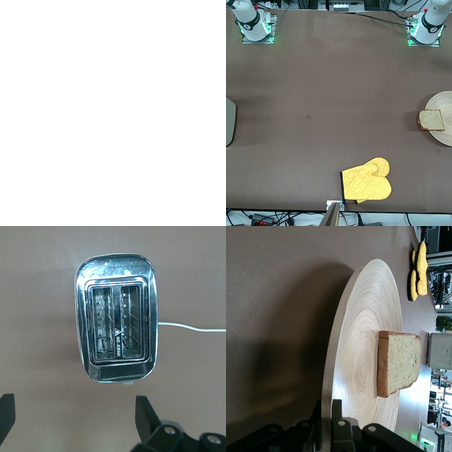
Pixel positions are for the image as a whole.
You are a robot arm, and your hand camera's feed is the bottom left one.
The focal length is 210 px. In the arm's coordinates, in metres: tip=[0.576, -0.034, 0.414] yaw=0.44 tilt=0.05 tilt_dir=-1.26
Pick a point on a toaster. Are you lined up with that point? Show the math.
Toaster: pixel (116, 316)
Spot straight below the gripper: (84, 335)
Gap right in the image ~ 0.060 m
Gap up in the image ~ 0.037 m
Image right, in the arm's axes = (cos(yaw), sin(yaw)) = (cos(0.44), sin(0.44)) = (0.905, 0.426)
Image up, in the arm's axes = (-sin(yaw), cos(yaw)) = (-0.426, 0.905)
Move = gap right * image right + gap up * image up = 0.060 * (0.905, 0.426) + 0.037 * (-0.426, 0.905) = (0.039, 0.059) m
Goal = tip + move = (0.576, -0.034) + (0.039, 0.059) = (0.615, 0.025) m
Length of the move = sqrt(0.039**2 + 0.059**2) = 0.071 m
Lined up (within 0.02 m)? 0.071 >= 0.02, so no
